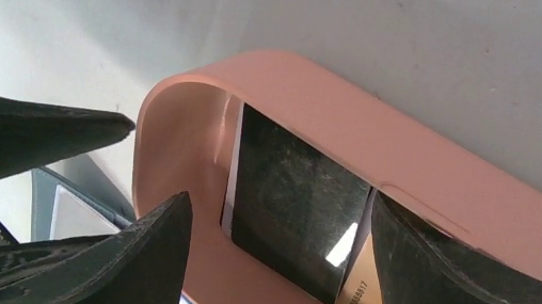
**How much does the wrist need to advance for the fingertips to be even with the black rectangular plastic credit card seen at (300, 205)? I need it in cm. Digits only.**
1.0

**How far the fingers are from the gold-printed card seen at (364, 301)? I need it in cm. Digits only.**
5.5

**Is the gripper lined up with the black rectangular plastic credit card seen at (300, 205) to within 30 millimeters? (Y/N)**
Y

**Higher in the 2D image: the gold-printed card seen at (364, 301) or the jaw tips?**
the jaw tips

